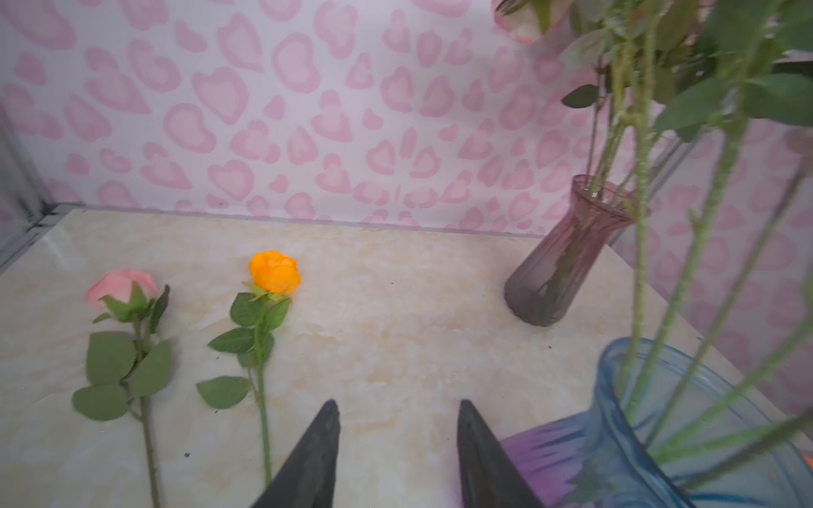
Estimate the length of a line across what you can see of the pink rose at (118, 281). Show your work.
Actual size ≈ 4.0 cm
Edge pixels: (116, 270), (124, 302)
Size in the image = √((124 - 116)² + (302 - 270)²) = 33 px
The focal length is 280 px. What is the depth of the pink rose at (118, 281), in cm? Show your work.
Distance from the camera = focal length · actual size / size in the image = 280 · 4.0 / 33 = 33.9 cm
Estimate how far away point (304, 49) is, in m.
0.41
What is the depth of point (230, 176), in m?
0.50
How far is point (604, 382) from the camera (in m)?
0.15
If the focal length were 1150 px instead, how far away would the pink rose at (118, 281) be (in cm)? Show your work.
Distance from the camera = focal length · actual size / size in the image = 1150 · 4.0 / 33 = 139.4 cm
